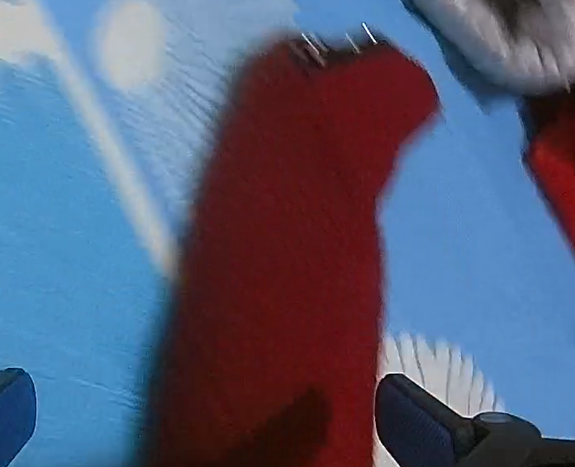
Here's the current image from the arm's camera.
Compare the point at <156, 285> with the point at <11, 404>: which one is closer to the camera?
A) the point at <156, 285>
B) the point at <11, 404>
B) the point at <11, 404>

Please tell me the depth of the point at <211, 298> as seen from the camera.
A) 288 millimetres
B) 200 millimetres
B) 200 millimetres

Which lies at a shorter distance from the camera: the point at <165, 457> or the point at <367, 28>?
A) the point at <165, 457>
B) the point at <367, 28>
A) the point at <165, 457>

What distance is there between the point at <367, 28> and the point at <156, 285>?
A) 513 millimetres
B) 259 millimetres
B) 259 millimetres

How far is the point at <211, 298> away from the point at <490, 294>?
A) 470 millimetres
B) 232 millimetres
B) 232 millimetres

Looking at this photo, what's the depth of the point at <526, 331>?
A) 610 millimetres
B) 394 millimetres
B) 394 millimetres

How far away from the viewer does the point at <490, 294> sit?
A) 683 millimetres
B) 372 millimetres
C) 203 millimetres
B) 372 millimetres

